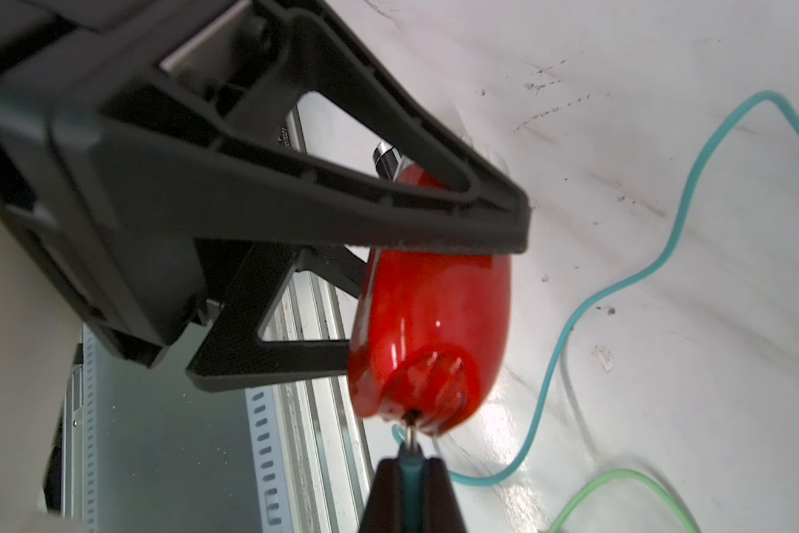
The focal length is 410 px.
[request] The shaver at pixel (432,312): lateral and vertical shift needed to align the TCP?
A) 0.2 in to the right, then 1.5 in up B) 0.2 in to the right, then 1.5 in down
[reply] A
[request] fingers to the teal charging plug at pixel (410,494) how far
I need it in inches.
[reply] 0.5 in
